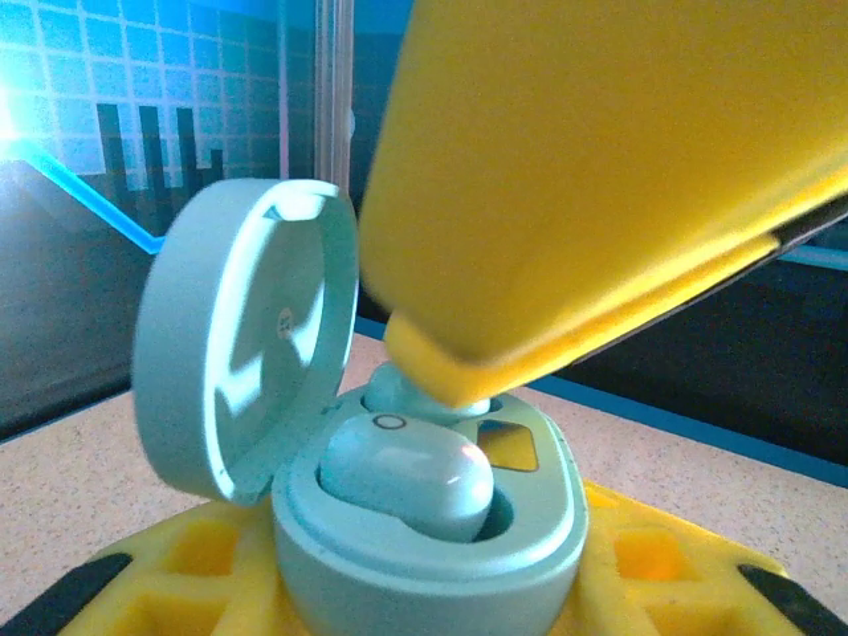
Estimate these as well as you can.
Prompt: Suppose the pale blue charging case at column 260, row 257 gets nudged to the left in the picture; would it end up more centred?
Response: no

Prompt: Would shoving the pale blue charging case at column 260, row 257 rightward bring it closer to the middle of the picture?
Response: yes

